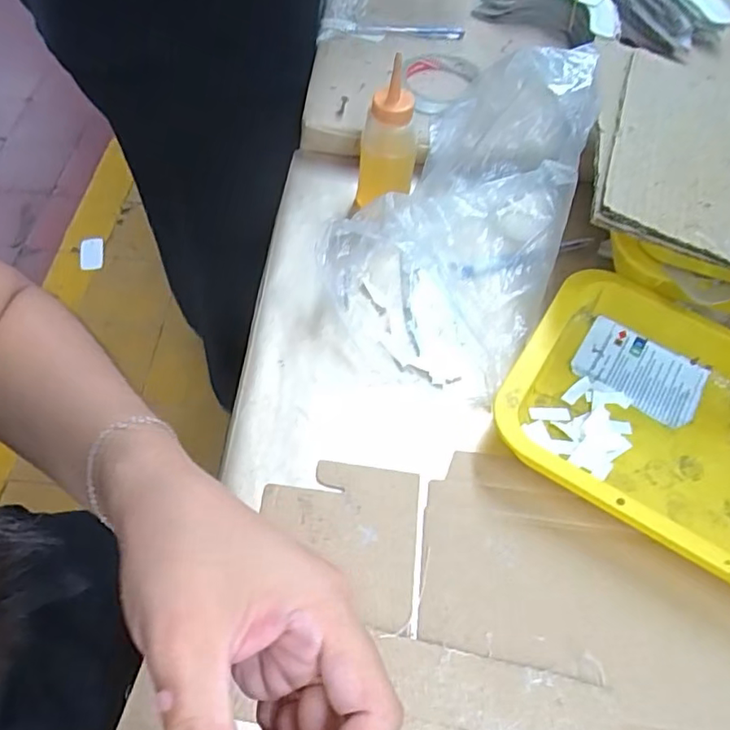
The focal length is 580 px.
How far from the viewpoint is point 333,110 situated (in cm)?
57.6

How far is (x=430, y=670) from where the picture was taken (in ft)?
1.130

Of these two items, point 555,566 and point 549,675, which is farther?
point 555,566

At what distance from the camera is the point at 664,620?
1.228 ft

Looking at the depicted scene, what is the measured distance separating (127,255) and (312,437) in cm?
118.6

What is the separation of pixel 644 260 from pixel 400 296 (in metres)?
0.194

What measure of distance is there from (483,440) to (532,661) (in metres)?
0.152

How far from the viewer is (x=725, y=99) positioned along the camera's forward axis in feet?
1.736

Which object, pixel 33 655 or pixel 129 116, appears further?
pixel 129 116

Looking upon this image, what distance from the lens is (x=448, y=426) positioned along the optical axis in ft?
1.454

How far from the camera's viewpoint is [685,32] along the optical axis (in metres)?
0.692

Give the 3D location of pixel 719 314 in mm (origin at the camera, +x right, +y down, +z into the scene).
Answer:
(304, -43, 499)

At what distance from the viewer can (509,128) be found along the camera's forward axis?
1.625 feet

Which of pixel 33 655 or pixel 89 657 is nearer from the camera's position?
pixel 33 655

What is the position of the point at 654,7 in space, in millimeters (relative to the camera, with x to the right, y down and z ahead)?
(341, -420, 686)

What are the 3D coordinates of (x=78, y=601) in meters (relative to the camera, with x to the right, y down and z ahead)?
(-0.182, 0.151, 0.368)

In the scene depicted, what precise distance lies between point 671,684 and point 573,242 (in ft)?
1.205

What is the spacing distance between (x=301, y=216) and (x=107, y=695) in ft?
1.348

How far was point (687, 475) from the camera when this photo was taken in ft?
1.412

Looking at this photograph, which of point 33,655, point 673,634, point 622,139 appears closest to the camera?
point 33,655

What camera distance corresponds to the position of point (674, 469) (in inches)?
17.04

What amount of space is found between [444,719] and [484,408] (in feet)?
0.702

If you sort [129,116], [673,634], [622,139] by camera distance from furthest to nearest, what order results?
1. [129,116]
2. [622,139]
3. [673,634]
